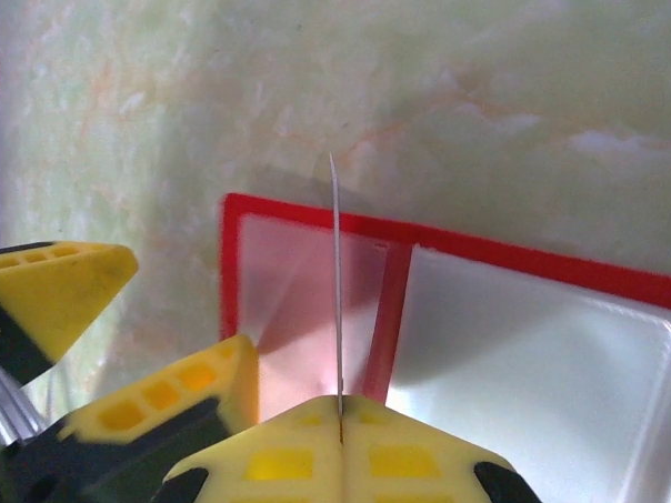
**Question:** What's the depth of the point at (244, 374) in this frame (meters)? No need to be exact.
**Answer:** The distance between the lens and the point at (244, 374) is 0.14 m.

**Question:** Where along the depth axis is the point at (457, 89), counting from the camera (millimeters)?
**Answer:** The point at (457, 89) lies at roughly 119 mm from the camera.

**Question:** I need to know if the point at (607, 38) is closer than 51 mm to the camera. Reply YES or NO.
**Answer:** NO.

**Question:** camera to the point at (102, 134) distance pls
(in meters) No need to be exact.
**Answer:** Seen from the camera, the point at (102, 134) lies at a depth of 0.27 m.

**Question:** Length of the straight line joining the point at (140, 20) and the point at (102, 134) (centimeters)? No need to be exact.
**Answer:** A string stretched from the point at (140, 20) to the point at (102, 134) would measure 8 cm.

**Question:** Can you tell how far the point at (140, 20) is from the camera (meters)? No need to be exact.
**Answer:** The camera sees the point at (140, 20) at a depth of 0.23 m.

